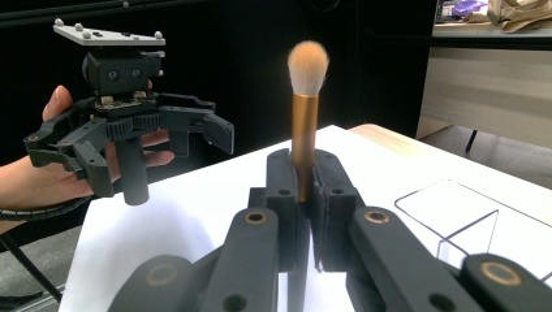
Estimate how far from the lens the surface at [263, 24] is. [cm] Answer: 122.5 centimetres
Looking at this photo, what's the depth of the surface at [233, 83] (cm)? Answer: 123.1 centimetres
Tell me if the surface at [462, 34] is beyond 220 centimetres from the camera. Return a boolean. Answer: false
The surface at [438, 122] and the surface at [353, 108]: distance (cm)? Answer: 75.7 centimetres
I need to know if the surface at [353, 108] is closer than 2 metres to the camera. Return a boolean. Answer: true
